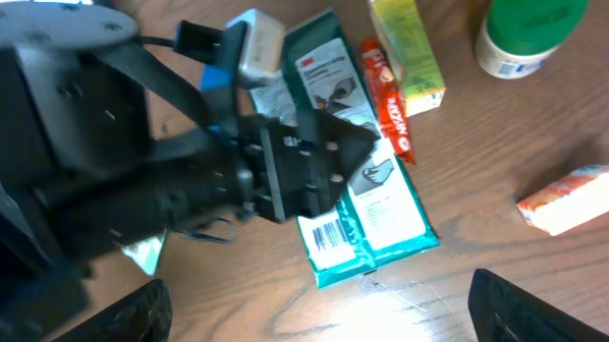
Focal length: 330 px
How does the white barcode strip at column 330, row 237 compare with the bottle in distance from the camera? Answer closer or farther.
Options: closer | farther
farther

Against the green pouch, is the bottle positioned right or left in this shot?
Options: right | left
right

Which way, up or down in the image, would the bottle have to slide to end up at the green pouch?
Options: down | up
down

Along the horizontal axis, is the red snack bar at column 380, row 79 left of the end effector?
Options: No | Yes
No

To be placed on the white barcode strip, does the bottle have to go down or up in the frame?
Options: up | down
down

Which way must the white barcode strip move to reach the bottle, left or right?
Options: left | right
right

To be placed on the white barcode strip, does the red snack bar have to go down or up in the frame?
Options: down | up
down

